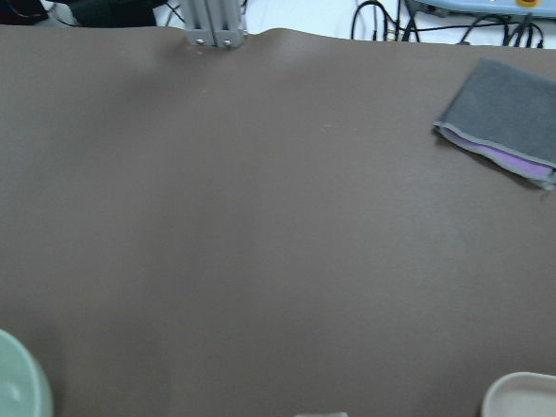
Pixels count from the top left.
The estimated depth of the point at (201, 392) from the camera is 32.3 cm.
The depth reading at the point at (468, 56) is 48.4 cm.
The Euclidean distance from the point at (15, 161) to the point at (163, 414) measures 30.1 cm.
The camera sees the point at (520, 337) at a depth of 32.7 cm.
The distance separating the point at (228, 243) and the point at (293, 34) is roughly 28.1 cm.
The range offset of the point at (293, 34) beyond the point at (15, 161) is 7.2 cm.
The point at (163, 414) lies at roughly 31.6 cm from the camera.
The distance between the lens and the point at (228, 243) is 38.4 cm.
